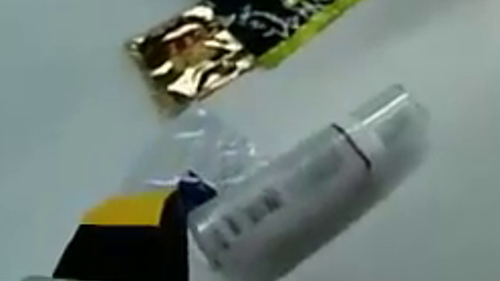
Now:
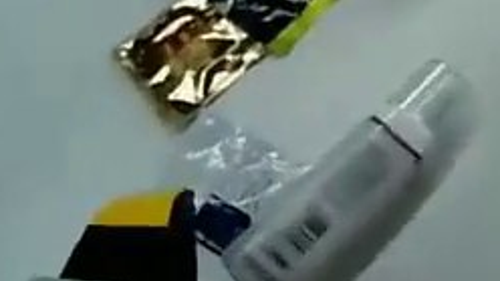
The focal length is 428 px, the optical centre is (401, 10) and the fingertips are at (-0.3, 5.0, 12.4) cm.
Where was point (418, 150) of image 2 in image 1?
[370, 159]
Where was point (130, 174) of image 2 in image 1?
[122, 150]
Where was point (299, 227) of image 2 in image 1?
[257, 204]
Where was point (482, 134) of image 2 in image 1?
[436, 156]
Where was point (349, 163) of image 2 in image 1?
[311, 162]
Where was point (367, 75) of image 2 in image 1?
[340, 93]
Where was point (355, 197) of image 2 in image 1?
[310, 186]
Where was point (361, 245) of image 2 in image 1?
[314, 229]
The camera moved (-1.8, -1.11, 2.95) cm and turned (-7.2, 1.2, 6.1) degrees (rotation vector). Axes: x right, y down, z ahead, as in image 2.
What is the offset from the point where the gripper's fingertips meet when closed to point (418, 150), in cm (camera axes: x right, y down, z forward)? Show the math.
Same point in image 1: (370, 159)
Lens distortion: small
With the camera's turn undone = (370, 159) rotated by (7.2, -1.2, -6.1) degrees = (375, 104)
Disparity in y = 104 − 150 = -46 px
Pixels from centre = 104 − 10 = 94 px
Depth = (focal length × move down − pixels from centre × move ahead) ÷ disparity = (428 × (-1.11) − 94 × 2.95) ÷ (-46) = (-475.08 − 277.3) ÷ (-46) = -752.38 ÷ (-46) = 16.4 cm
Right of the camera ≈ 0.7 cm
Down from the camera ≈ 5.5 cm
Offset = (right, down, depth) − fingertips = (0.7, 5.5, 16.4) − (-0.3, 5.0, 12.4) = (1.0, 0.5, 4.0) cm
Between the fingers? no
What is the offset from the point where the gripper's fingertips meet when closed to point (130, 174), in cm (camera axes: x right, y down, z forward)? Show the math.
Same point in image 1: (122, 150)
Lens distortion: large, but it mostly cancels out here
With the camera's turn undone = (122, 150) rotated by (7.2, -1.2, -6.1) degrees = (133, 122)
Disparity in y = 122 − 174 = -52 px
Pixels from centre = 122 − 10 = 112 px
Depth = (focal length × move down − pixels from centre × move ahead) ÷ disparity = (428 × (-1.11) − 112 × 2.95) ÷ (-52) = (-475.08 − 330.4) ÷ (-52) = -805.48 ÷ (-52) = 15.5 cm
Right of the camera ≈ -12.4 cm
Down from the camera ≈ 7.4 cm
Offset = (right, down, depth) − fingertips = (-12.4, 7.4, 15.5) − (-0.3, 5.0, 12.4) = (-12.1, 2.4, 3.1) cm
Between the fingers? no
